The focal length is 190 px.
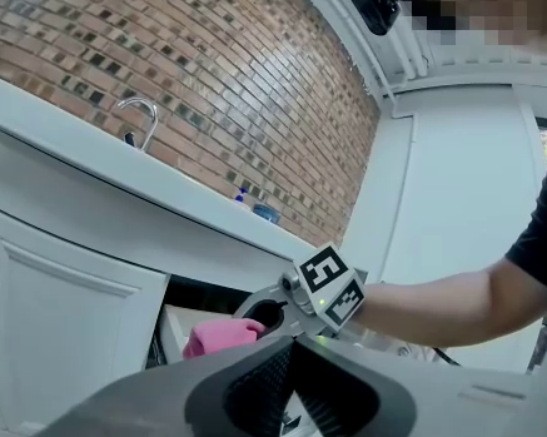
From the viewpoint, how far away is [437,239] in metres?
0.957

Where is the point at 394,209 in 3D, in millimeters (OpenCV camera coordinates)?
(892, -80, 1242)

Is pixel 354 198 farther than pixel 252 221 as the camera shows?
Yes

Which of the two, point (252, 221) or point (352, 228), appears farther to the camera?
point (352, 228)

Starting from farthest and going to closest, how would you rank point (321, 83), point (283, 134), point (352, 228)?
point (352, 228), point (321, 83), point (283, 134)

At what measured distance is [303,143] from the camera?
42.12 inches

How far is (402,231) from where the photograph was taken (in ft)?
3.723

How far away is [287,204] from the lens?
3.420ft

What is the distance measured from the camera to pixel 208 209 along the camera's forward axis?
0.275m

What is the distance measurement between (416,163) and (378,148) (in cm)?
39.4

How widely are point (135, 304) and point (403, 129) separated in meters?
2.078

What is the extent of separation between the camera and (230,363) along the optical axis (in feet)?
0.216

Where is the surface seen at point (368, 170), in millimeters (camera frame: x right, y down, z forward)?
(820, -429, 1521)

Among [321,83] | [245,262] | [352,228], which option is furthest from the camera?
[352,228]

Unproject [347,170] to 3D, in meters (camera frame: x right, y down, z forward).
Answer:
(0.555, -0.370, 1.362)

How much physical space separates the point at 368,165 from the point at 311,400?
1780 millimetres

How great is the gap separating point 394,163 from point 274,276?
4.992 feet

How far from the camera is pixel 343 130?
1.293 meters

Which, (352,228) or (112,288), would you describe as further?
(352,228)

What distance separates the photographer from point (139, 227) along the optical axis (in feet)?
0.812

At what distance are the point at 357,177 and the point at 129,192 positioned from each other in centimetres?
154.9

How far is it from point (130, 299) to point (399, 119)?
7.206ft

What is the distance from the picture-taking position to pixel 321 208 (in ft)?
4.009
